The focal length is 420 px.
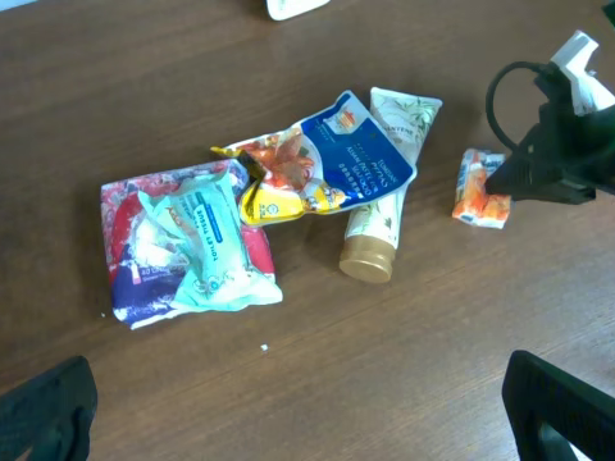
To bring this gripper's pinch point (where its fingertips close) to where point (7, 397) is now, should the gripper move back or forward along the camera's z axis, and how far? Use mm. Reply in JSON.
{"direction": "back", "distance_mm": 24}

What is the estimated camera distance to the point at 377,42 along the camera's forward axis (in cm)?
49.2

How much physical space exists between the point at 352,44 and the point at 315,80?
6.9cm

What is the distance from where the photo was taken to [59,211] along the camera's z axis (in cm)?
40.5

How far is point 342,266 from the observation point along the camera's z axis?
1.253 ft

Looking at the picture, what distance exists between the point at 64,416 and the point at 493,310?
390 millimetres

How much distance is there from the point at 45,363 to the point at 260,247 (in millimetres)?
217

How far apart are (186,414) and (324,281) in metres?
0.169

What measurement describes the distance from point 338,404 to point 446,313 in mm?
131

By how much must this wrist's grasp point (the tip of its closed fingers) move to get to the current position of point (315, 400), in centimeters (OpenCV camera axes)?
(0.9, 11.5, 26.9)

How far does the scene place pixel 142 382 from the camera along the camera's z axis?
361 mm

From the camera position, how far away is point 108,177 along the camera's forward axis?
16.53 inches

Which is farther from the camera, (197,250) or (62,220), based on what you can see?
(62,220)

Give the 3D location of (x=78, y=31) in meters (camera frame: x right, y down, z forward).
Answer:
(-0.265, -0.231, 0.475)

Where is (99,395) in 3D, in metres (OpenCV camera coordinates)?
(-0.181, 0.143, 0.355)

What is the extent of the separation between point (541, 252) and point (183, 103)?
40.6cm

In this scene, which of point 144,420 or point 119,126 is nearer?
point 144,420

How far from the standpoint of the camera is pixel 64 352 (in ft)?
1.195

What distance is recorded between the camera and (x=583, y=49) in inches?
14.09

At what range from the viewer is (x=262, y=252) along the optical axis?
353 millimetres

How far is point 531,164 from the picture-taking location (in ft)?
1.160

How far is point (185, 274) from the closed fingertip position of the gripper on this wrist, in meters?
0.258

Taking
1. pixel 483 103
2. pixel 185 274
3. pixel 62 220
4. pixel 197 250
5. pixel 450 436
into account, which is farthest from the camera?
pixel 483 103

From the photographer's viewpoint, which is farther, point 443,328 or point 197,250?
point 443,328

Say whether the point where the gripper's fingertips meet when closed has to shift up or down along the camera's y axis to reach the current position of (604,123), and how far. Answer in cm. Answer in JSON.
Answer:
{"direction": "up", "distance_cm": 11.4}

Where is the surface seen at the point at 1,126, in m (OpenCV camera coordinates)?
(-0.324, -0.111, 0.432)

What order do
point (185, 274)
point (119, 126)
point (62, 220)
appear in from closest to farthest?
point (185, 274) < point (62, 220) < point (119, 126)
